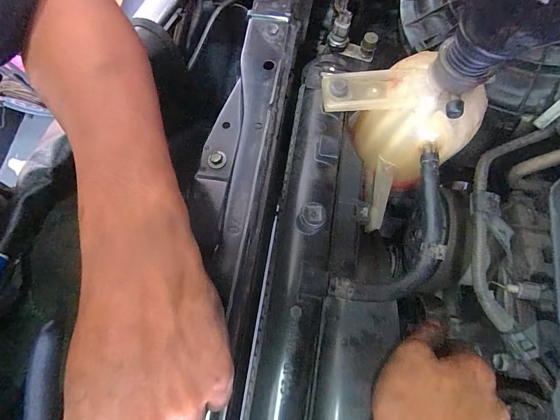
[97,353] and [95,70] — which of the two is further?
[95,70]

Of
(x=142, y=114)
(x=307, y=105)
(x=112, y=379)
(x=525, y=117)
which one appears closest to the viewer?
(x=112, y=379)

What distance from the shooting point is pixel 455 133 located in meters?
0.262

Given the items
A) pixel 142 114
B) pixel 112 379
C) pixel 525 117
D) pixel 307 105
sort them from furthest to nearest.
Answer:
pixel 525 117, pixel 307 105, pixel 142 114, pixel 112 379

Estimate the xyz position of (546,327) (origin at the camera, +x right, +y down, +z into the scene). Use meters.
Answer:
(0.218, 0.097, 0.251)

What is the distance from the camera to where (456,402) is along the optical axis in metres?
0.200

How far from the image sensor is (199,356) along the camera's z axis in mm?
154

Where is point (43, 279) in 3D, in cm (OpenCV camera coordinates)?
(-18.5, 5.5, 23.9)

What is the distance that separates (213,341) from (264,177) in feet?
0.414

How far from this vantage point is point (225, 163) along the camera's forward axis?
270mm

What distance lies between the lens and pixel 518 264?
30.1 cm

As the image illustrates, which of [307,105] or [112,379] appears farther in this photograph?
[307,105]

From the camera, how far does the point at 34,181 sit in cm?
24.8

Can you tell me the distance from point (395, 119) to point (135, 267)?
23.8 centimetres

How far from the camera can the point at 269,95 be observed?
0.256 meters

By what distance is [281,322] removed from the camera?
261 mm

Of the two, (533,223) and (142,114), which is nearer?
(142,114)

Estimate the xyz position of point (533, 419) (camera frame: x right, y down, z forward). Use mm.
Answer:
(201, 166, 243)

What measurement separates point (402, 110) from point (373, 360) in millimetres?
209

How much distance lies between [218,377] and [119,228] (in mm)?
91

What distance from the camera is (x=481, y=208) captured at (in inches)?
11.03

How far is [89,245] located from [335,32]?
1.224 feet

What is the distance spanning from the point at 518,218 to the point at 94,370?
0.385 meters
